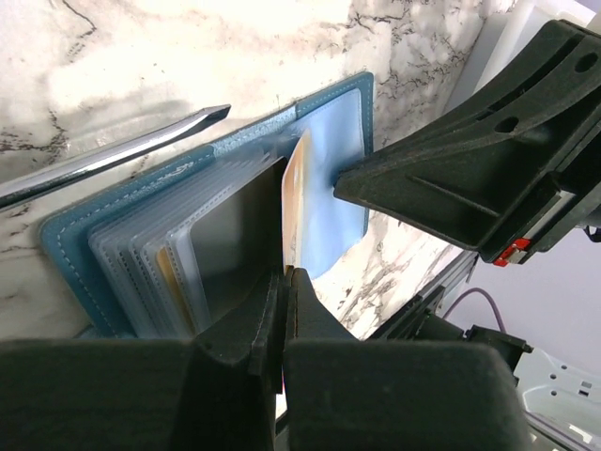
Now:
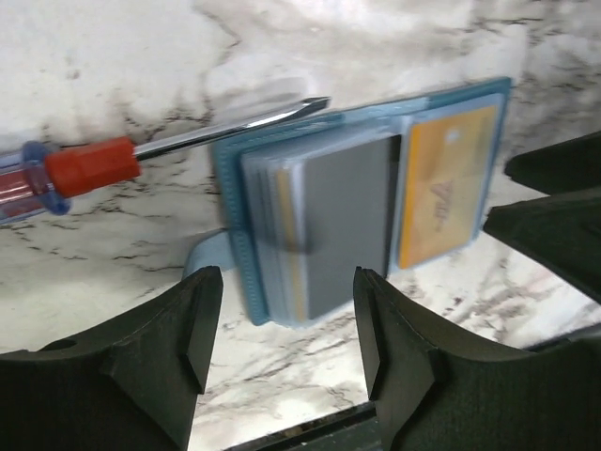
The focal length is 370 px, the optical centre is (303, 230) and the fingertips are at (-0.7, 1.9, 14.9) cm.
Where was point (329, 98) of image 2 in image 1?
[228, 105]
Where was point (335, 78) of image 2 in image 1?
[227, 79]
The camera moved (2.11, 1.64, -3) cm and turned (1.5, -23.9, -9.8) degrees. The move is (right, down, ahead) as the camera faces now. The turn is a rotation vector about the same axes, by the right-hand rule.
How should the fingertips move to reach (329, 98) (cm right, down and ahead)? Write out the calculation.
Match in image 1: (228, 105)
Lens distortion: small
With the camera's turn undone = (228, 105) rotated by (-1.5, 23.9, 9.8) degrees = (406, 116)
Parallax in x = 406 - 329 = 77 px
Pixels from centre = 406 - 303 = 103 px
Depth = (focal length * move right - pixels from centre * move ahead) / parallax = (370 * 2.11 - 103 * (-3)) / 77 = (780.7 - (-309)) / 77 = 1089.7 / 77 = 14.2 cm
Right of the camera = (x - centre x) * depth / focal length = (329 - 303) * 14.2 / 370 = 1.0 cm
Down from the camera = (y - centre y) * depth / focal length = (98 - 230) * 14.2 / 370 = -5.1 cm
From the fingertips = (right, down, depth) - fingertips = (1.0, -5.1, 14.2) - (-0.7, 1.9, 14.9) = (1.7, -7.0, -0.7) cm
If I closed now, would that point be between the fingertips? no
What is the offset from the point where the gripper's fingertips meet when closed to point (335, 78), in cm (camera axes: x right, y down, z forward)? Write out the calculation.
Match in image 1: (227, 79)
Lens distortion: small
With the camera's turn undone = (227, 79) rotated by (-1.5, 23.9, 9.8) degrees = (409, 90)
Parallax in x = 409 - 335 = 74 px
Pixels from centre = 409 - 303 = 106 px
Depth = (focal length * move right - pixels from centre * move ahead) / parallax = (370 * 2.11 - 106 * (-3)) / 74 = (780.7 - (-318)) / 74 = 1098.7 / 74 = 14.8 cm
Right of the camera = (x - centre x) * depth / focal length = (335 - 303) * 14.8 / 370 = 1.3 cm
Down from the camera = (y - centre y) * depth / focal length = (78 - 230) * 14.8 / 370 = -6.1 cm
From the fingertips = (right, down, depth) - fingertips = (1.3, -6.1, 14.8) - (-0.7, 1.9, 14.9) = (2.0, -8.0, -0.1) cm
If I closed now, would that point be between the fingertips? no
